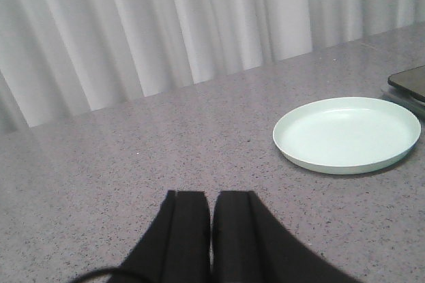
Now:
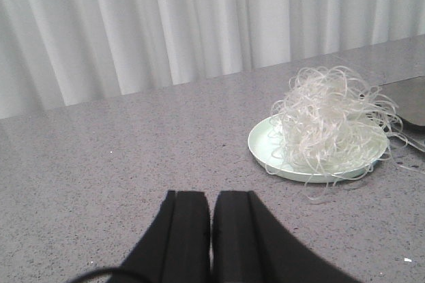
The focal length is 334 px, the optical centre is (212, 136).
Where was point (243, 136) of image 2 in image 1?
[267, 131]
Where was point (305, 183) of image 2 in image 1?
[335, 175]
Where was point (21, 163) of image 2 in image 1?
[53, 168]
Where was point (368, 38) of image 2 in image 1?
[393, 22]
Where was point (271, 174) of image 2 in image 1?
[299, 168]
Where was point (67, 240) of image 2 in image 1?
[101, 241]
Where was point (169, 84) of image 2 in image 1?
[190, 83]
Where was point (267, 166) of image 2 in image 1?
[294, 160]
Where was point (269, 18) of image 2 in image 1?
[287, 8]
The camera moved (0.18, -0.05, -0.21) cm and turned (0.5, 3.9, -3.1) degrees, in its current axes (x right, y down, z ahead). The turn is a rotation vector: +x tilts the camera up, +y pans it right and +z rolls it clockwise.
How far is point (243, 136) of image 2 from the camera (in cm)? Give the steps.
Match in image 1: (267, 131)
Lens distortion: small
Corrected for the turn = (267, 131) rotated by (-0.5, -3.9, 3.1) degrees = (244, 136)
Shift in x = 244 − 243 = 1 px, too small to triangulate
Depth by eye ≈ 54.8 cm
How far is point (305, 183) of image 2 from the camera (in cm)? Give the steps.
Match in image 1: (335, 175)
Lens distortion: small
Corrected for the turn = (335, 175) rotated by (-0.5, -3.9, 3.1) degrees = (308, 183)
Shift in x = 308 − 305 = 3 px, too small to triangulate
Depth by eye ≈ 41.4 cm
